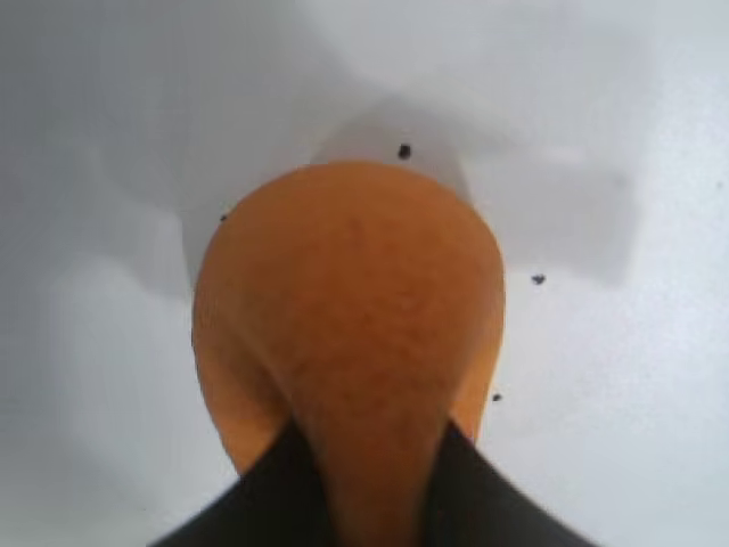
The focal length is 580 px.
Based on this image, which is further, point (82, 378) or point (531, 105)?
point (82, 378)

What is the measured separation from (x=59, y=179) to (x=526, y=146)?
0.415ft

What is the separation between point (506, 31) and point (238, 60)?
0.209 feet

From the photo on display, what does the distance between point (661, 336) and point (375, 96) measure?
0.098m

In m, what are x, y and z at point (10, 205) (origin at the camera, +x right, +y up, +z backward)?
(-0.103, 0.016, -0.170)

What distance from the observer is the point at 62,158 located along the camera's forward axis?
0.162 m

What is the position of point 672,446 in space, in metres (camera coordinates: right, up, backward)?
(0.088, -0.054, -0.171)

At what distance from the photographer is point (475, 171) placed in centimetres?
14.5

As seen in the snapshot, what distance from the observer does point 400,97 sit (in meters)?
0.141

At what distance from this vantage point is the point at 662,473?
0.579 ft

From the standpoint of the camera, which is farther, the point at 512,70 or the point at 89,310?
the point at 89,310

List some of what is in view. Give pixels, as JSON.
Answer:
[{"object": "orange", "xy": [347, 332]}]

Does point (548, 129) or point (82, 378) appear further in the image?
point (82, 378)

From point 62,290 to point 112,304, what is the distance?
0.63 inches

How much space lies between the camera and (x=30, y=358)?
193mm

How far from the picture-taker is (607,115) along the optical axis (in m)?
0.137

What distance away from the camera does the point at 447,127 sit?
0.465 feet

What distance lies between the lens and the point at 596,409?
0.169 m
